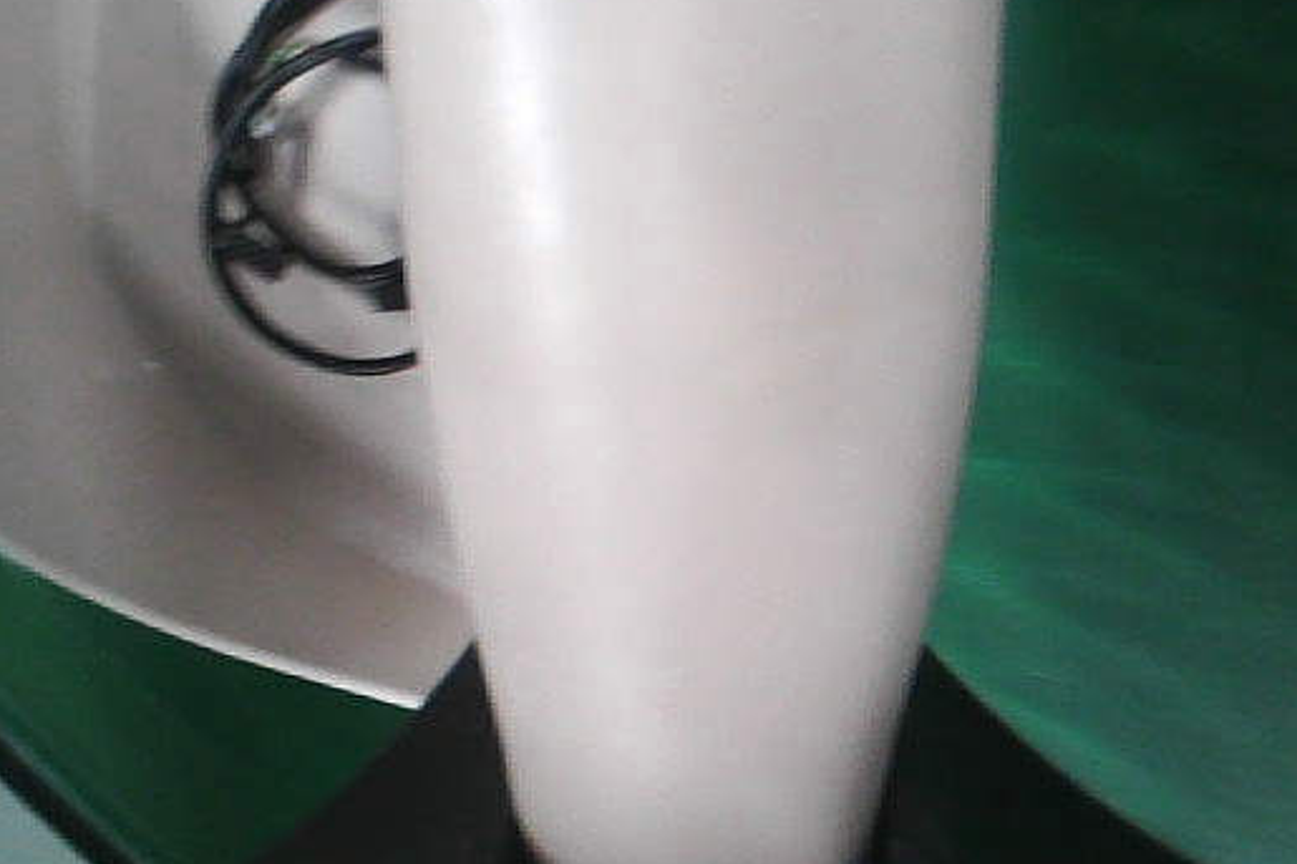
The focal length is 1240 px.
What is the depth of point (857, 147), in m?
0.073
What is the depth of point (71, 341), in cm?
26.0
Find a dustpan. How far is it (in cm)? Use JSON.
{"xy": [49, 336], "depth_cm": 25.7}
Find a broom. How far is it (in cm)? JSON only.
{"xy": [691, 283], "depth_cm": 7.2}
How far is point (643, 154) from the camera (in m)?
0.071
